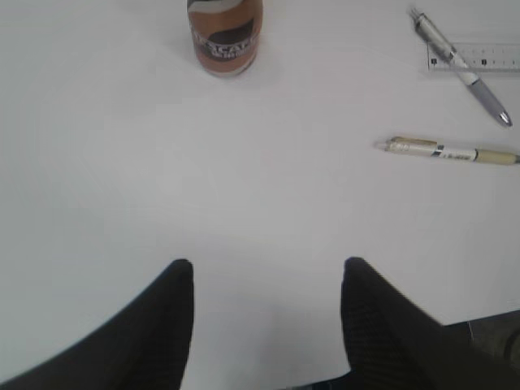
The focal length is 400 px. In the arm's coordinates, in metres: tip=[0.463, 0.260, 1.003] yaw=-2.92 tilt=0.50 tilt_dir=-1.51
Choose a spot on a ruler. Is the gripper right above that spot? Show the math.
Ruler: at (487, 56)
Going straight down, the gripper lands at: (241, 249)
Gap right in the image ≈ 0.237 m
Gap up in the image ≈ 0.187 m
Image right, in the arm's axes = (cos(yaw), sin(yaw)) = (cos(-2.92), sin(-2.92)) = (-0.976, -0.220)
Image up, in the arm's axes = (-sin(yaw), cos(yaw)) = (0.220, -0.976)
Move = gap right × image right + gap up × image up = 0.237 × (-0.976, -0.220) + 0.187 × (0.220, -0.976) = (-0.190, -0.235) m
Goal = tip + move = (0.463, 0.260) + (-0.190, -0.235) = (0.273, 0.025) m
Length of the move = √((-0.190)² + (-0.235)²) = 0.302 m
Lined up (within 0.02 m)? 0.302 ≥ 0.02, so no
